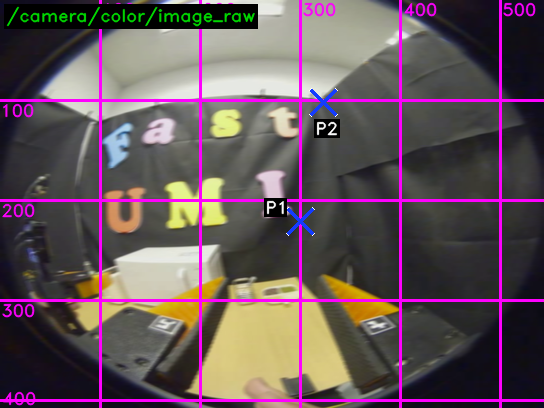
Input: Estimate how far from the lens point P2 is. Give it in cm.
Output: It's 109.8 centimeters away.
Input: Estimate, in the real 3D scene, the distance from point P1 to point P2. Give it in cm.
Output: The distance is about 98.5 centimeters.
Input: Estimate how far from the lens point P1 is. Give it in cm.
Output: 104.7 centimeters.
